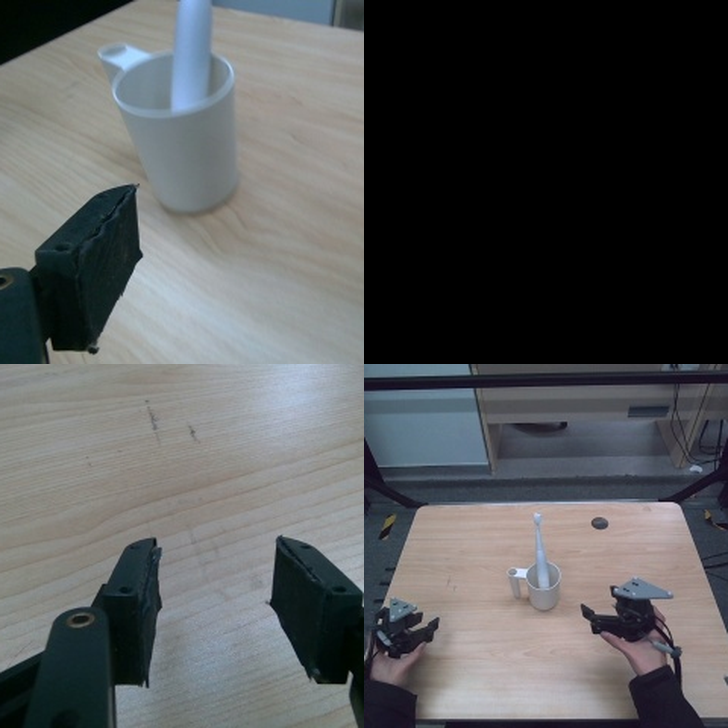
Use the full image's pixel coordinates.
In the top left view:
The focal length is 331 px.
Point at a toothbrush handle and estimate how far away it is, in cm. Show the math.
Position in the image: (190, 49)
Edges: (174, 55), (210, 56)
Size in pixels = sqrt((210 - 174)**2 + (56 - 55)**2) = 36 px
Physical size ~ 2.3 cm
Distance = focal length * physical size / size in pixels = 331 * 2.3 / 36 = 21.1 cm
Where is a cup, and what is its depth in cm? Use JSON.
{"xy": [184, 140], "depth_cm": 20.6}
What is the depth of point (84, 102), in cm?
37.8
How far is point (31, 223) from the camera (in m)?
0.26
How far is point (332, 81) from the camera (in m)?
0.36
